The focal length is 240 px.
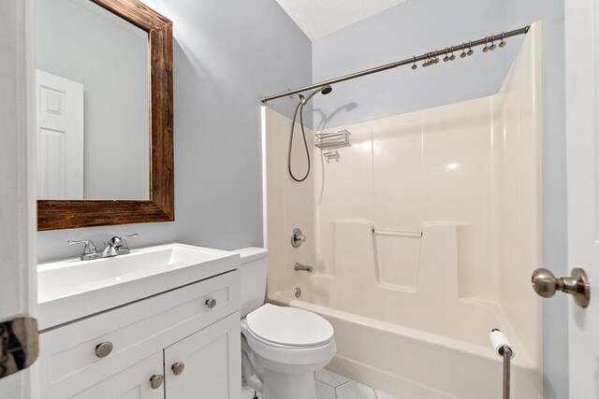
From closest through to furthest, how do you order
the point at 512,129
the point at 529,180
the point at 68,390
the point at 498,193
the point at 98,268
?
1. the point at 68,390
2. the point at 98,268
3. the point at 529,180
4. the point at 512,129
5. the point at 498,193

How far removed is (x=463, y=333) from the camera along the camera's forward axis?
63.1 inches

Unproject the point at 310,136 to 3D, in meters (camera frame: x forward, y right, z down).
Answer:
(2.23, 0.10, -0.57)

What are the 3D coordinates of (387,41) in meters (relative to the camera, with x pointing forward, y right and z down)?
(1.99, 0.72, -1.28)

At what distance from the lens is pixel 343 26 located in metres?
2.15

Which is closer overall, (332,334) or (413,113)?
(332,334)

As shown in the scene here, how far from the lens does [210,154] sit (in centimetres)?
134

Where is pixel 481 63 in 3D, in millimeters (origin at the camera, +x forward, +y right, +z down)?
(1669, 1240, -931)

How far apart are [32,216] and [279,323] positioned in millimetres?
1178

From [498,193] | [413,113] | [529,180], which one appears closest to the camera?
[529,180]

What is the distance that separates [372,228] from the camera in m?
1.98

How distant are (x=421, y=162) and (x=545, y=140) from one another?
2.97 feet

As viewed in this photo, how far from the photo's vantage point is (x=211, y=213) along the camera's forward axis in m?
1.35

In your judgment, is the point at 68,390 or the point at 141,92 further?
the point at 141,92

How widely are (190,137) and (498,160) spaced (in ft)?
6.11

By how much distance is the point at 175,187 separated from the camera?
1169 millimetres

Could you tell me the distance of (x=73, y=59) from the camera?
90cm

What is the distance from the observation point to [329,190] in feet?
7.23

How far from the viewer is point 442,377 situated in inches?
46.7

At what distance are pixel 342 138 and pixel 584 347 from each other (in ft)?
6.04

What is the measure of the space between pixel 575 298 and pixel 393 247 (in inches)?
58.7

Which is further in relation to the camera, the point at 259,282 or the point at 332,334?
the point at 259,282

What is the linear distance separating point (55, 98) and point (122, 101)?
21cm
